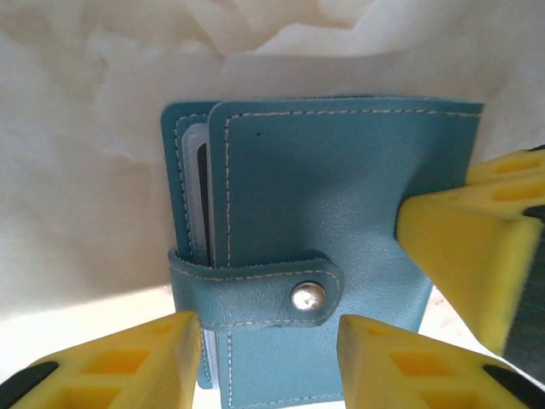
Give me the range from the camera to point (448, 219). [mm] Number only.
76

Q: distance between point (448, 219) and point (255, 131) (mm)? Number only.
48

Need depth of point (255, 131) from the camera. [mm] Number only.
75

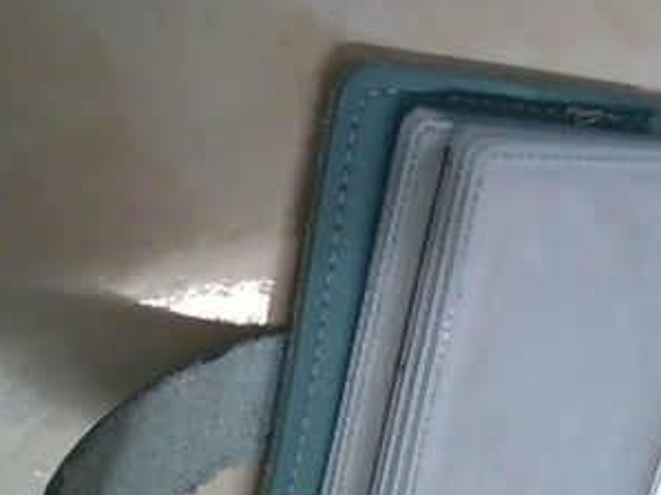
Give me the range from the camera to point (615, 224). [mm] Number only.
136

Q: distance between point (615, 224) and point (357, 341) (mm)? Number only.
45

Need depth of point (407, 228) from the camera. [mm] Number only.
126

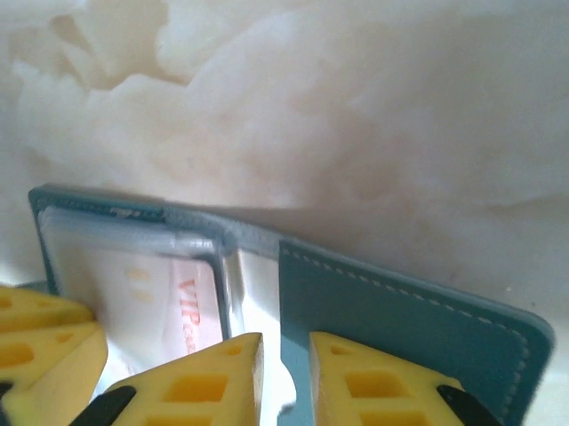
Give me the range from the camera to point (341, 374). [mm] Number only.
68

Q: distance between point (341, 374) and point (397, 70) (mm)? Number only.
64

Need depth of point (438, 213) from the camera. [mm] Number only.
82

